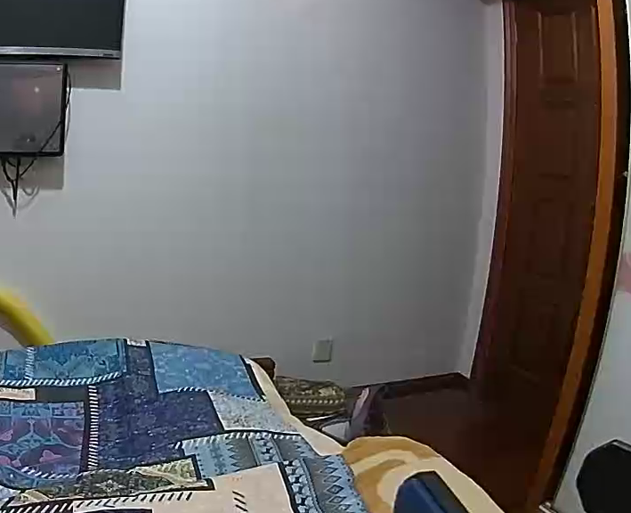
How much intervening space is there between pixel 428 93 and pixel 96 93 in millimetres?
1388

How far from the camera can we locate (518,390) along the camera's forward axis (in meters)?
2.32

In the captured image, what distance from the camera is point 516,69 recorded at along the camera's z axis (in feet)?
7.75

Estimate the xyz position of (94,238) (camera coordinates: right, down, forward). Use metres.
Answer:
(-0.701, -0.068, 1.652)

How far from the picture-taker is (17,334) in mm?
1536

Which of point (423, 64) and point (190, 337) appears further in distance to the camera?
point (423, 64)

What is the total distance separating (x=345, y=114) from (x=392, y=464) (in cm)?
163.0

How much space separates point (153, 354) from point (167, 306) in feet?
2.76

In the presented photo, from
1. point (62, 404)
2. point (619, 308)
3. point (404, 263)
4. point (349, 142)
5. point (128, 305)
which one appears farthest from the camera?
point (404, 263)

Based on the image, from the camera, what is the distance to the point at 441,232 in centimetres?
245.1

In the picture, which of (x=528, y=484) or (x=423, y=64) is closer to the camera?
(x=528, y=484)

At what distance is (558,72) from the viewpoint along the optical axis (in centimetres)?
215.9

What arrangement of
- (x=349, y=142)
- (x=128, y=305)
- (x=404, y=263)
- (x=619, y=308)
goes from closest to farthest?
(x=619, y=308) < (x=128, y=305) < (x=349, y=142) < (x=404, y=263)

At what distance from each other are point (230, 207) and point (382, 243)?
702 millimetres

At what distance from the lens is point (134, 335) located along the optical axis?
1782mm

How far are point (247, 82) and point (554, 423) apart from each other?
1.48 metres

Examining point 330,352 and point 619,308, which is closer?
point 619,308

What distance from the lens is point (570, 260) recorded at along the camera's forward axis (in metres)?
2.12

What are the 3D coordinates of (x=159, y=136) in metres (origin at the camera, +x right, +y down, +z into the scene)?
(-0.494, -0.400, 1.715)

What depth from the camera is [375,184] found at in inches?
86.95

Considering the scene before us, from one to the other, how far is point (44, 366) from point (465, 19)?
233.2 centimetres

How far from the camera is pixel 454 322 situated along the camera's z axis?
2.61 m

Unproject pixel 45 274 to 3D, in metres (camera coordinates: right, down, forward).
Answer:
(-0.849, 0.047, 1.584)
